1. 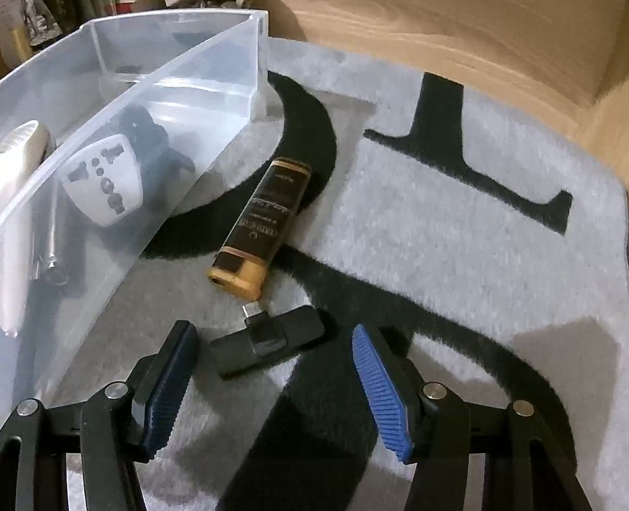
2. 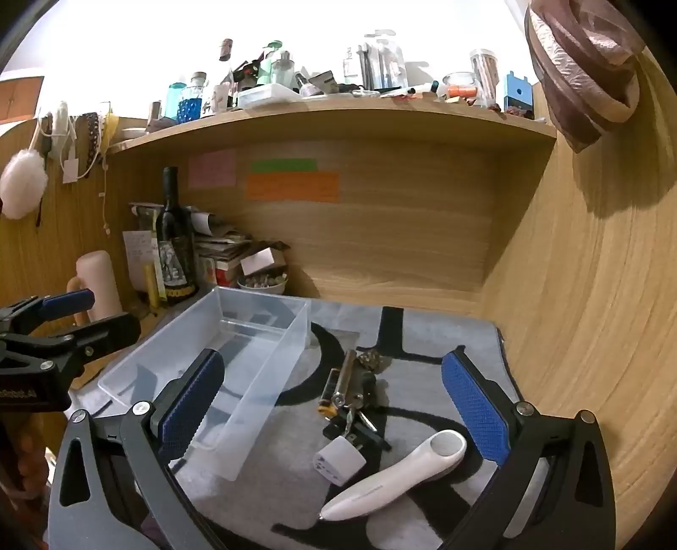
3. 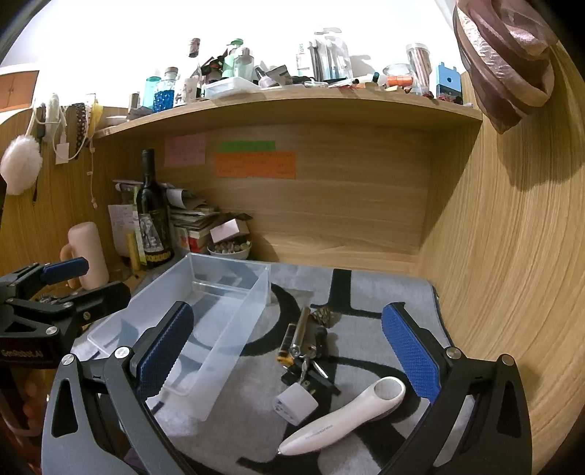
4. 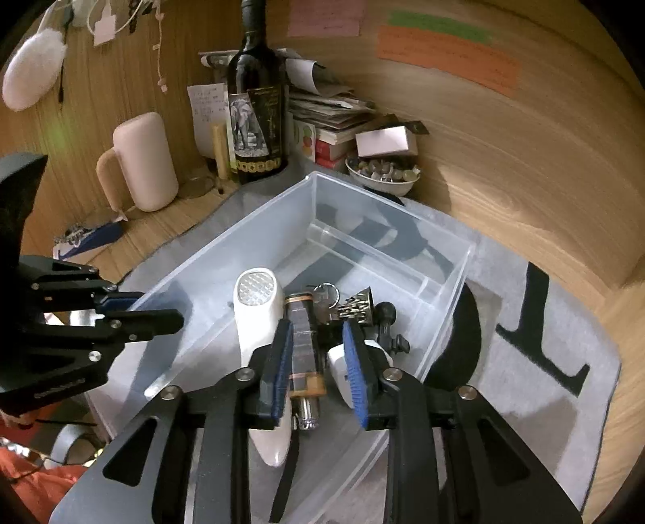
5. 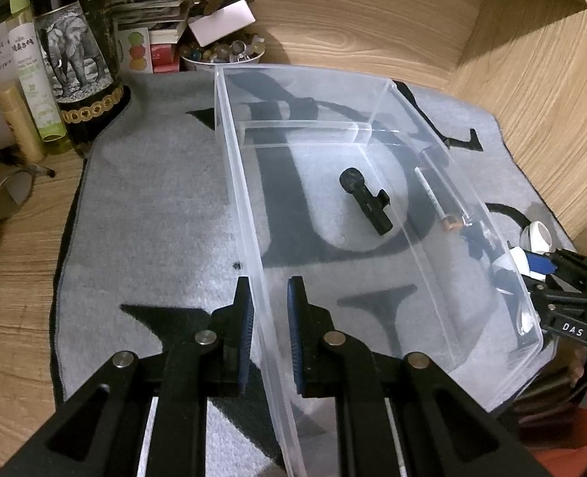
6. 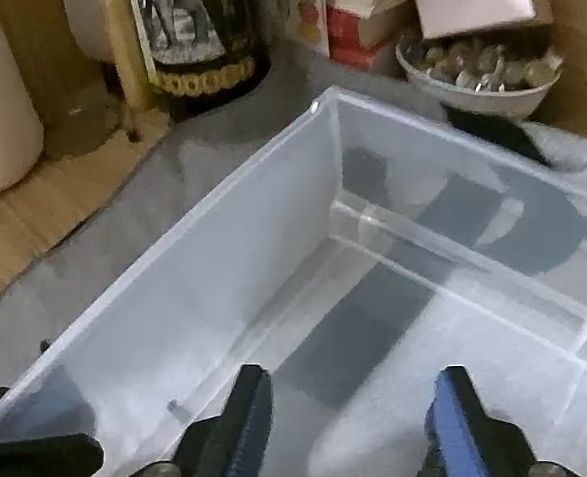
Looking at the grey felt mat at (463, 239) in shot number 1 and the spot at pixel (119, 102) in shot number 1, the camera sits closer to the spot at pixel (119, 102) in shot number 1.
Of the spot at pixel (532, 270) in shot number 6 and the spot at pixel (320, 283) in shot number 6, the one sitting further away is the spot at pixel (320, 283) in shot number 6.
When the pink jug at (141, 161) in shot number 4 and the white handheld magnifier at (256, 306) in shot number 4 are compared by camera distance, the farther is the pink jug.
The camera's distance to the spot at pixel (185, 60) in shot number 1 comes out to 108 mm.
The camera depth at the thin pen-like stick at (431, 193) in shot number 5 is 199 mm.
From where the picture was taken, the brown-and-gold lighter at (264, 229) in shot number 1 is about 141 mm away.
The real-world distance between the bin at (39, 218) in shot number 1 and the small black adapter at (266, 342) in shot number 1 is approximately 91 mm.
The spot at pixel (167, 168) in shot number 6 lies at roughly 298 mm from the camera.
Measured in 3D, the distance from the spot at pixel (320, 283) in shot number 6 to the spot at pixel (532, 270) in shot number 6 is 98 mm.
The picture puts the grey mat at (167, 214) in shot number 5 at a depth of 188 mm.
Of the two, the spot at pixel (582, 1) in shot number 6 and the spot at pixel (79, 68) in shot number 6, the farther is the spot at pixel (79, 68) in shot number 6.
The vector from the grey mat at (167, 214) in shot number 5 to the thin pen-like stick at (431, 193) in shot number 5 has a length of 208 mm.
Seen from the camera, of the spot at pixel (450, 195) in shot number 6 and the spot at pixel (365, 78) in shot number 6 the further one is the spot at pixel (365, 78) in shot number 6.
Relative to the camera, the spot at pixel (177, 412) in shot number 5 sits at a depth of 48 mm.
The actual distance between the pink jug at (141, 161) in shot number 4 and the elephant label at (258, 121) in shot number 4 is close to 183 mm.
